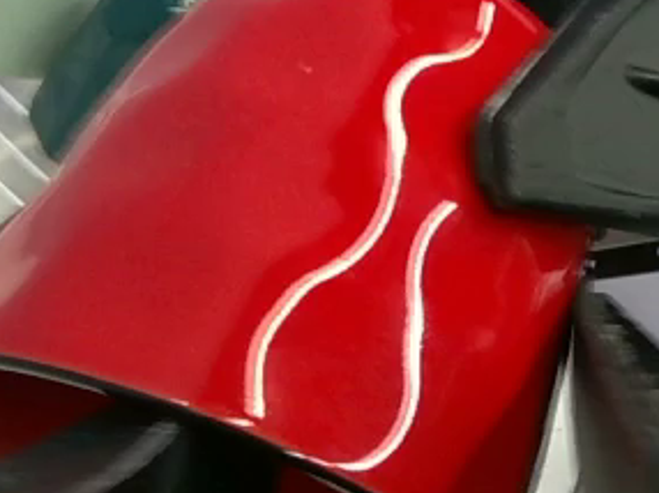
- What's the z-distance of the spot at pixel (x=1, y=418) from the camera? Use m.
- About 0.138 m.
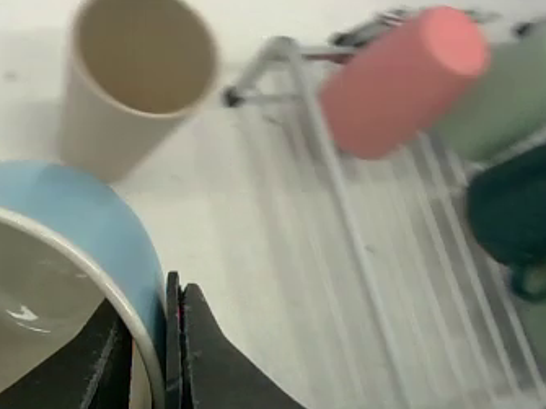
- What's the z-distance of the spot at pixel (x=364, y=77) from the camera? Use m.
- About 0.452 m.
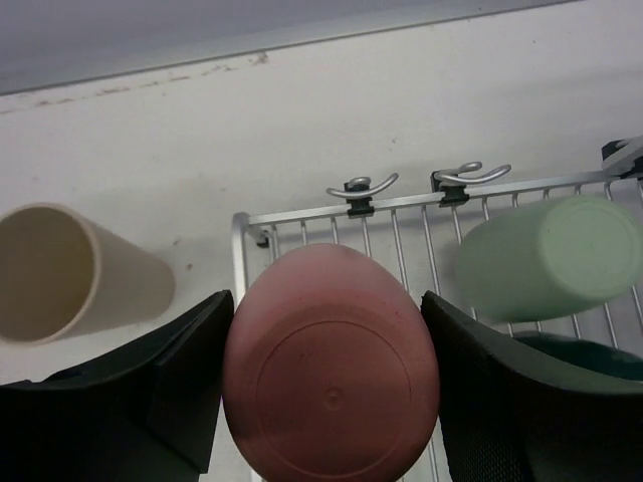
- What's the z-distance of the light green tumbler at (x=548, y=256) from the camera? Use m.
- About 0.191 m.
